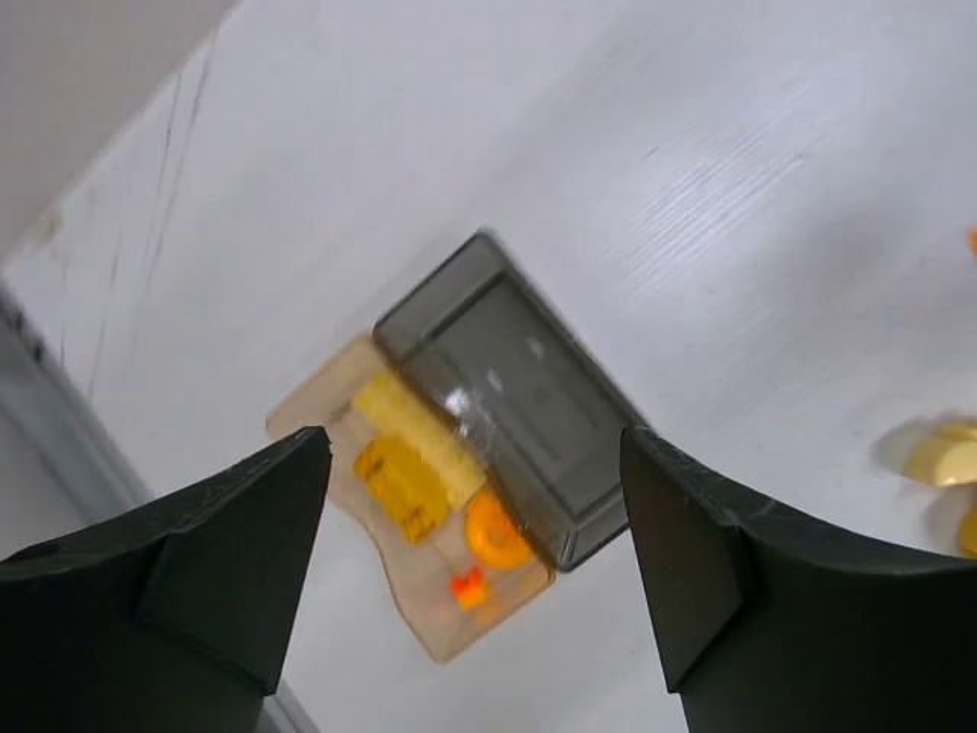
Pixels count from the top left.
| gripper tip distance to the adjoining grey box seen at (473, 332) | 22.2 centimetres |
